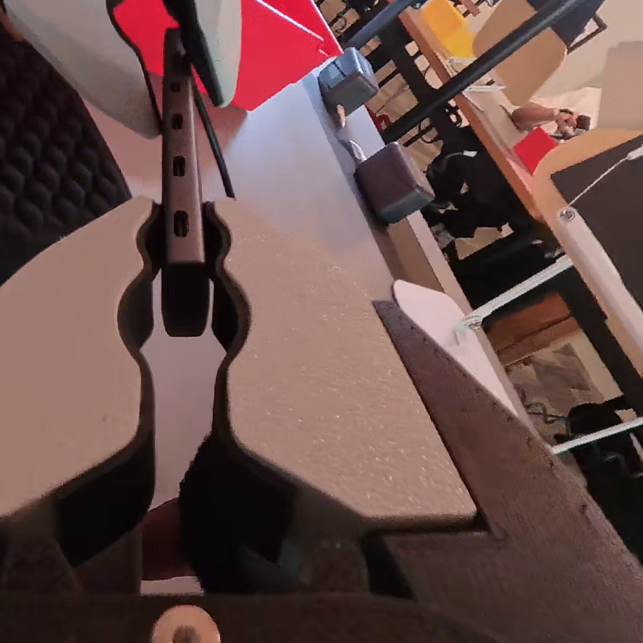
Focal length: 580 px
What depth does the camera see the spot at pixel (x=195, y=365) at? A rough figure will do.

0.33 m

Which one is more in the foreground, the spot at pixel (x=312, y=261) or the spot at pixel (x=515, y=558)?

the spot at pixel (x=515, y=558)

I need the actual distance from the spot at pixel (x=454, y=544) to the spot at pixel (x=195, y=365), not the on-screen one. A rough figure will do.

0.27 m

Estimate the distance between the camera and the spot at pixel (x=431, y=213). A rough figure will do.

2.94 m

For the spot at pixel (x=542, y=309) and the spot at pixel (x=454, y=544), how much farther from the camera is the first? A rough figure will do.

2.83 m

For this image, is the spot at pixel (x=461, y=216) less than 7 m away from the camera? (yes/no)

yes

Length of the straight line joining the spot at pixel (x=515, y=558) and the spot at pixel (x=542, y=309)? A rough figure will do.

2.97 m

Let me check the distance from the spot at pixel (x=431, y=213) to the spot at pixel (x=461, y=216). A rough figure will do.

0.16 m

